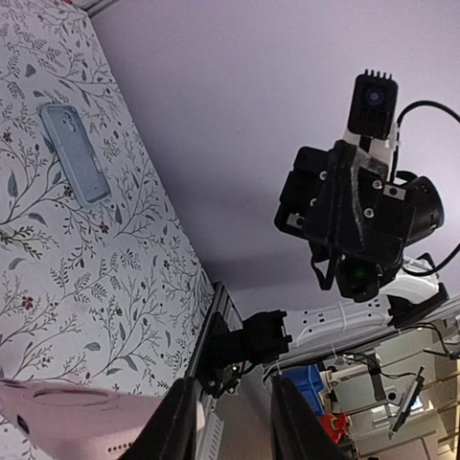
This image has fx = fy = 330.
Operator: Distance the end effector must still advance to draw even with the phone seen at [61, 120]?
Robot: Looks like 0.345 m.
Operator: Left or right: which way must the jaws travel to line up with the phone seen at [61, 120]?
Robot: Easy: left.
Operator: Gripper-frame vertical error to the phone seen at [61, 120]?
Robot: Go 0.050 m up.
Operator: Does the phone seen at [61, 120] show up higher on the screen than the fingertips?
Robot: Yes.
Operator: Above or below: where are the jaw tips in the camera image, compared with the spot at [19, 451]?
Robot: In the camera image, the jaw tips are above the spot at [19, 451].
